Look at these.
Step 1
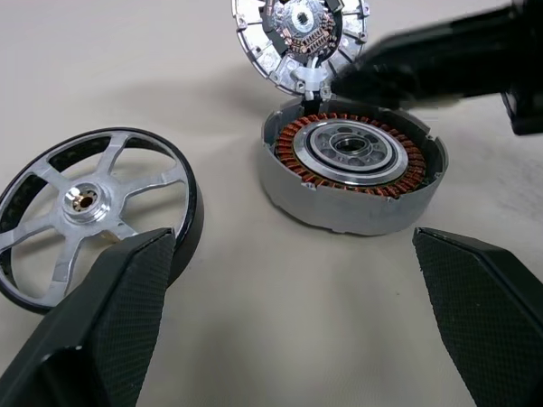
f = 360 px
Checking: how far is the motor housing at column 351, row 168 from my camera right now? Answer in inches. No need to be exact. 7 in
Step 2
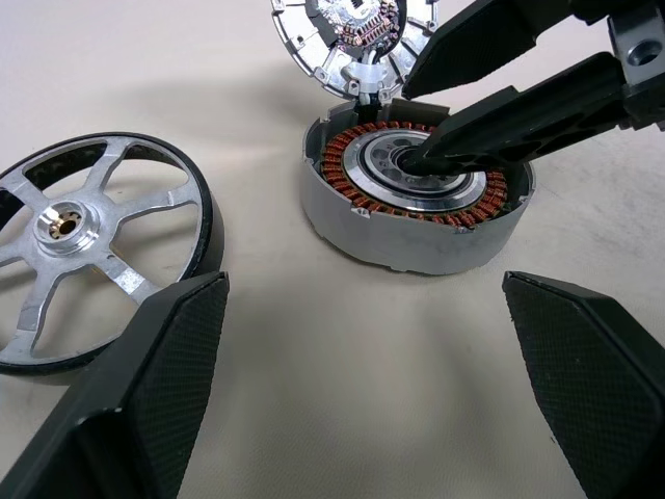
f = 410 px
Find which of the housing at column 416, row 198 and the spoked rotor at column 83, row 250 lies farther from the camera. the housing
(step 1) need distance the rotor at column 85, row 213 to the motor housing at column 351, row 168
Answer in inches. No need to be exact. 5 in
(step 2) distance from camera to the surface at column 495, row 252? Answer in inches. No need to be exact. 6 in
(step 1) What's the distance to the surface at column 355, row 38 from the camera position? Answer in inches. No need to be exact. 9 in
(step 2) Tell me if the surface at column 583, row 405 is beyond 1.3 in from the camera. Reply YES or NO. YES
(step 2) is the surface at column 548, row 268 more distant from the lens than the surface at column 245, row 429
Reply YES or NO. YES
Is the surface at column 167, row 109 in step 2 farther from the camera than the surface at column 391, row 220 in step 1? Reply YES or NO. YES
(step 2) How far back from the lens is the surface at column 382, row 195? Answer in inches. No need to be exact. 6 in
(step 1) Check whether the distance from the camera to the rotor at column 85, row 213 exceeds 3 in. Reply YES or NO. YES
